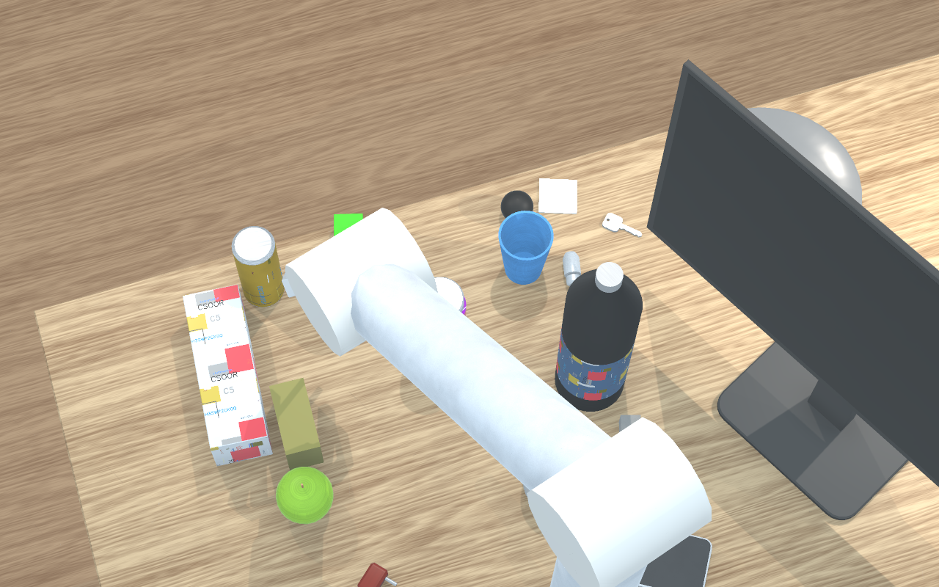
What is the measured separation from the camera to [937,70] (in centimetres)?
237.0

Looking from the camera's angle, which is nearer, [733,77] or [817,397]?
[817,397]

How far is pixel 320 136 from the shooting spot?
306.8 cm

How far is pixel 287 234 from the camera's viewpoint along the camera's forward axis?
2.987m

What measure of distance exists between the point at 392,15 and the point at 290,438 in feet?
4.244

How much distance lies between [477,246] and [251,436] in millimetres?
401

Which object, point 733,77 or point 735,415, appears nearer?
point 735,415

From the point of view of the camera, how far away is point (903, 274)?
5.738 feet

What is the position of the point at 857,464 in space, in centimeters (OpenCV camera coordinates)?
(47.7, 20.9, 212.4)

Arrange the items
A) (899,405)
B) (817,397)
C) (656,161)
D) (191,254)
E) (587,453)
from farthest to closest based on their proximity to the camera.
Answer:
(191,254), (656,161), (817,397), (899,405), (587,453)

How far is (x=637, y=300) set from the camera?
1.954m

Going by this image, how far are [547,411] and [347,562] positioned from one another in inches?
25.46

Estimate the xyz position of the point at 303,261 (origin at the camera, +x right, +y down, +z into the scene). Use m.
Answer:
(-0.165, -0.032, 1.716)

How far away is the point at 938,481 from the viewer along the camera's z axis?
200.3cm

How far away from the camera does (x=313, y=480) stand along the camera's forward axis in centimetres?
205.6

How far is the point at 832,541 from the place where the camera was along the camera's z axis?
6.868ft

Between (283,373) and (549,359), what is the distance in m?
0.336
